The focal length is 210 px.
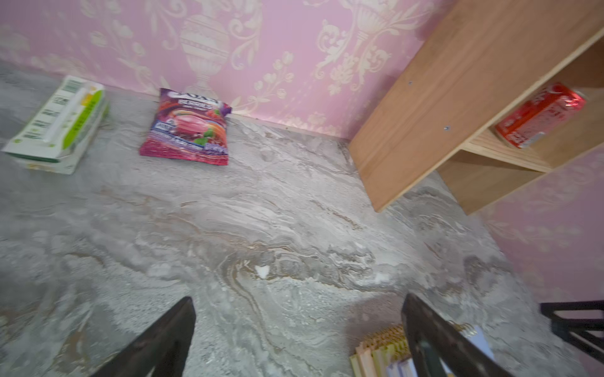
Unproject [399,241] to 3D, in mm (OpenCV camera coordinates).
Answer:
(221, 117, 466)

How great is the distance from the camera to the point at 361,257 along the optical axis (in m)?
0.396

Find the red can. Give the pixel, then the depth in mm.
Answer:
(539,114), 391 mm

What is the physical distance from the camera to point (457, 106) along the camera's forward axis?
1.135ft

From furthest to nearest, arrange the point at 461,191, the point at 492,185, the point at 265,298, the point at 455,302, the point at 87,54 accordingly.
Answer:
1. the point at 461,191
2. the point at 492,185
3. the point at 455,302
4. the point at 87,54
5. the point at 265,298

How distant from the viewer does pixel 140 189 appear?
300 millimetres

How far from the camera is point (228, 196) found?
352 mm

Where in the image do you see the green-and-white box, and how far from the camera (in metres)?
(61,127), 0.257 metres

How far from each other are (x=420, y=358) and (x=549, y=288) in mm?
848

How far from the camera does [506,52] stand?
0.293m

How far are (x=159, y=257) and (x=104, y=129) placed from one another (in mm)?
220

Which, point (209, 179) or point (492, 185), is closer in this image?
point (209, 179)

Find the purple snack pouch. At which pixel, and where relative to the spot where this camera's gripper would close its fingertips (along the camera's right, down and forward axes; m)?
(186, 127), offset (-0.188, -0.140, 0.255)

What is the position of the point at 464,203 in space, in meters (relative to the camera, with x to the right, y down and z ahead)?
(0.521, 0.055, 0.669)

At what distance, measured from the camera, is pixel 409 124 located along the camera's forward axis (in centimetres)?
42.4

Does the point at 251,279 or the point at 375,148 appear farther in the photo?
the point at 375,148

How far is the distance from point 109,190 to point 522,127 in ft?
2.333

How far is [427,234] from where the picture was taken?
1.705ft

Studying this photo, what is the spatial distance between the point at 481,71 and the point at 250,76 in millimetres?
401

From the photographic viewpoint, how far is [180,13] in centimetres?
34.4
